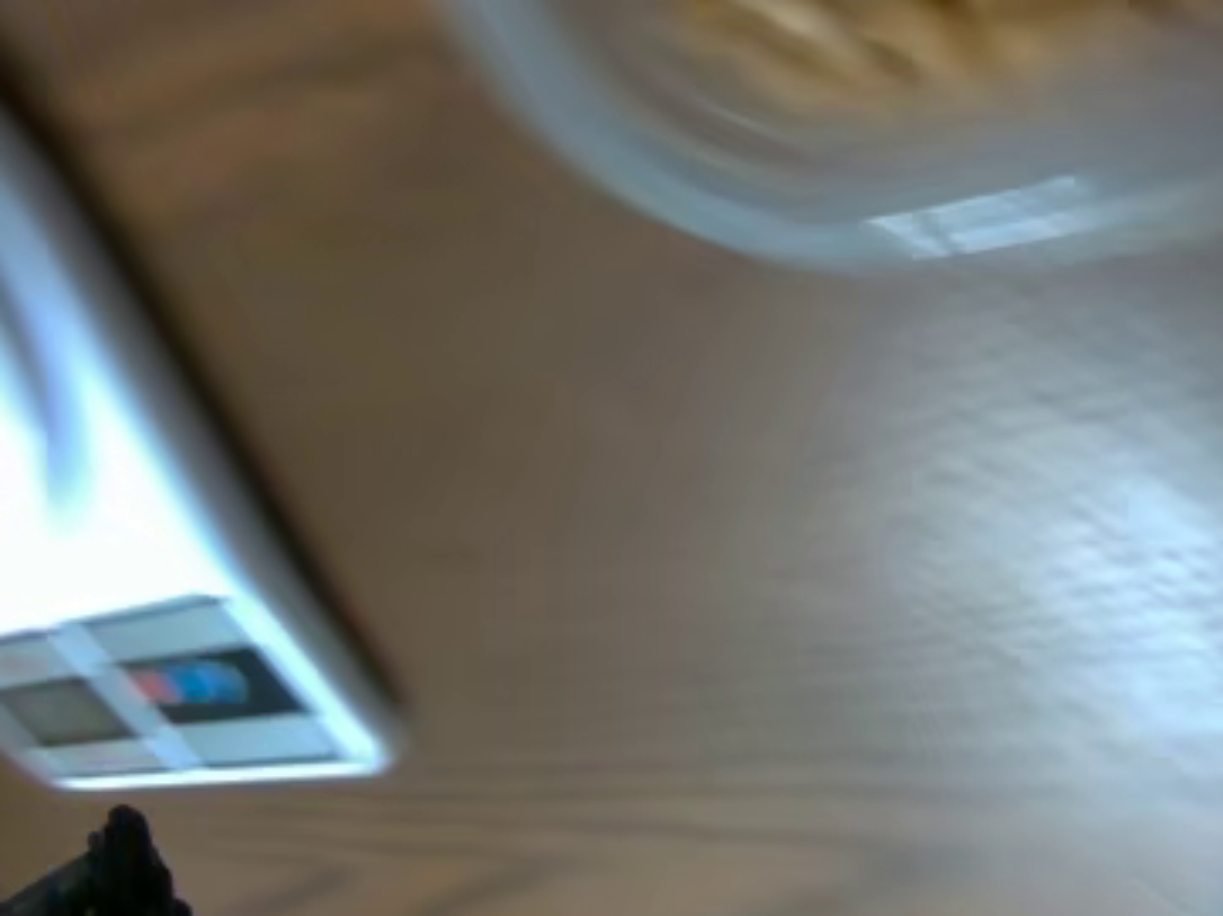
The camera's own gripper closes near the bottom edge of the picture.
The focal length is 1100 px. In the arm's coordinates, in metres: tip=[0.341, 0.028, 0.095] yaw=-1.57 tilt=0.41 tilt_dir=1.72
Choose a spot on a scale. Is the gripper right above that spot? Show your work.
Scale: pixel (113, 620)
Where the gripper would land: (946, 421)
Offset right in the image: about -0.198 m
Offset up in the image: about -0.082 m
Image right, in the arm's axes = (cos(yaw), sin(yaw)) = (cos(-1.57), sin(-1.57)) = (0.001, -1.000)
Image up, in the arm's axes = (-sin(yaw), cos(yaw)) = (1.000, 0.001)
Move = offset right * image right + offset up * image up = -0.198 * (0.001, -1.000) + (-0.082) * (1.000, 0.001) = (-0.082, 0.198) m
Goal = tip + move = (0.341, 0.028) + (-0.082, 0.198) = (0.259, 0.226) m
Length of the move = sqrt((-0.082)^2 + 0.198^2) = 0.214 m
Lined up (within 0.02 m)? 0.214 >= 0.02, so no
